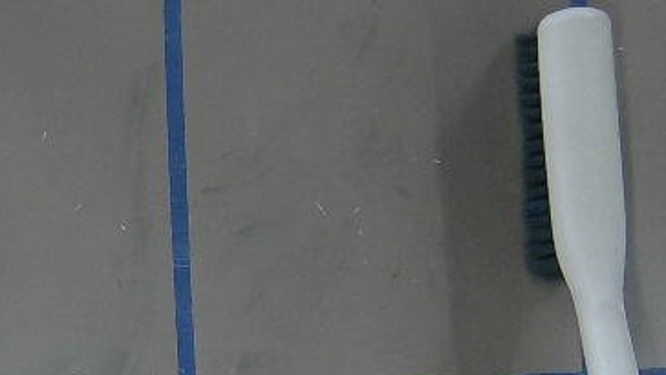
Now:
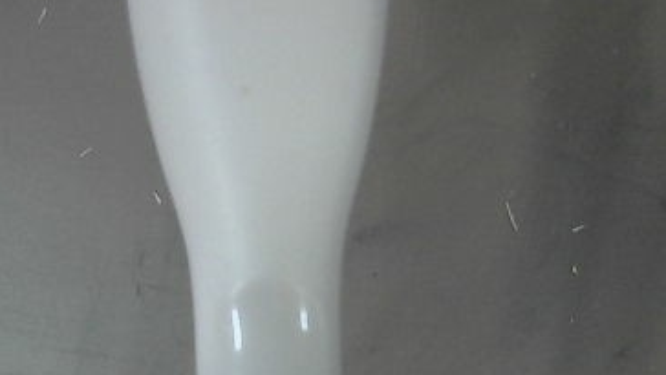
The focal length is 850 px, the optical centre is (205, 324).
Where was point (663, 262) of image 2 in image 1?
[405, 221]
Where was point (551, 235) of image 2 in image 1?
[344, 215]
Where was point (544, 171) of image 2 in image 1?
[332, 181]
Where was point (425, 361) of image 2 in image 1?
[291, 298]
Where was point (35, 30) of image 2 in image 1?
[41, 144]
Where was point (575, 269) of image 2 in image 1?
[360, 232]
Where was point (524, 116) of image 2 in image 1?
[315, 154]
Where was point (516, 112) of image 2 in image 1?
[311, 153]
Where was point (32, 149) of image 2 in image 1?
[46, 211]
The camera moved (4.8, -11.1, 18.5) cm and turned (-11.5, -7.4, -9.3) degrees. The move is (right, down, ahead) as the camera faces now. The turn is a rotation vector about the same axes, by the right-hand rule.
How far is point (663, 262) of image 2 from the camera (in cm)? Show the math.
Match in image 1: (405, 221)
Lens distortion: small
With the camera's turn undone = (405, 221) rotated by (11.5, 7.4, 9.3) degrees = (567, 80)
Shift in y = 80 - 262 = -182 px
Pixels from centre = 80 - 324 = -244 px
Depth = (focal length * move down - pixels from centre * move ahead) / shift = (850 * (-11.1) - (-244) * 18.5) / (-182) = (-9435 - (-4514)) / (-182) = -4921 / (-182) = 27.0 cm
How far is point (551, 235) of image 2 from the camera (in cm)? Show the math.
Match in image 1: (344, 215)
Lens distortion: small
With the camera's turn undone = (344, 215) rotated by (11.5, 7.4, 9.3) degrees = (501, 64)
Shift in y = 64 - 235 = -171 px
Pixels from centre = 64 - 324 = -260 px
Depth = (focal length * move down - pixels from centre * move ahead) / shift = (850 * (-11.1) - (-260) * 18.5) / (-171) = (-9435 - (-4810)) / (-171) = -4625 / (-171) = 27.0 cm
